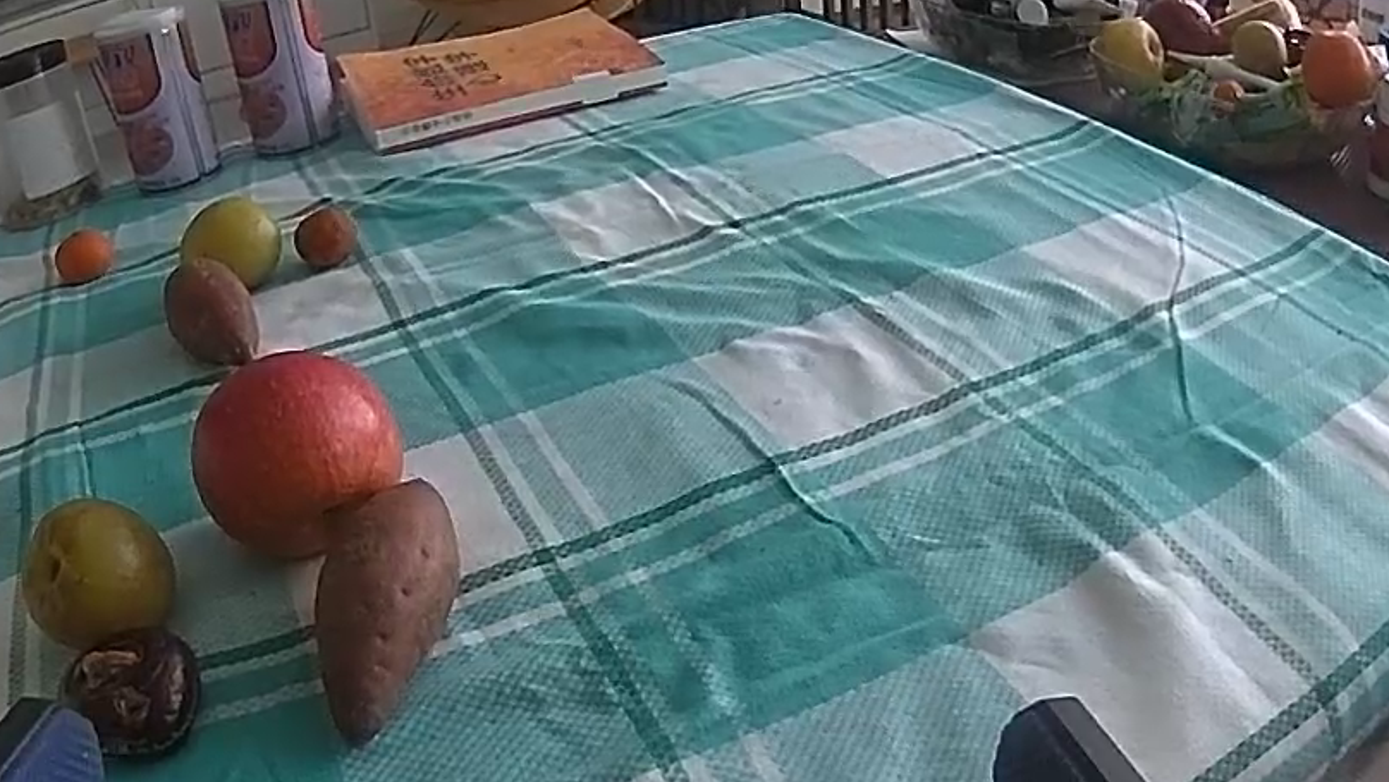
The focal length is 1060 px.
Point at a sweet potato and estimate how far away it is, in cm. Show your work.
Pixel: (387, 580)
Endpoints: (316, 589), (442, 629)
Apparent size = √((442 − 316)² + (629 − 589)²) = 132 px
Real size ≈ 3.7 cm
Distance = focal length × real size ÷ apparent size = 1060 × 3.7 ÷ 132 = 29.7 cm
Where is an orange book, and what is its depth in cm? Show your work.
Pixel: (435, 90)
Endpoints: (350, 105), (647, 49)
Apparent size = √((647 − 350)² + (105 − 49)²) = 302 px
Real size ≈ 21.0 cm
Distance = focal length × real size ÷ apparent size = 1060 × 21.0 ÷ 302 = 73.7 cm
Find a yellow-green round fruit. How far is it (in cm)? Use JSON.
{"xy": [100, 564], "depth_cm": 29.6}
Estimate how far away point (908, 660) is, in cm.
27.3
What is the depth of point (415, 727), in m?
0.28
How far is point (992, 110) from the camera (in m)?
0.61
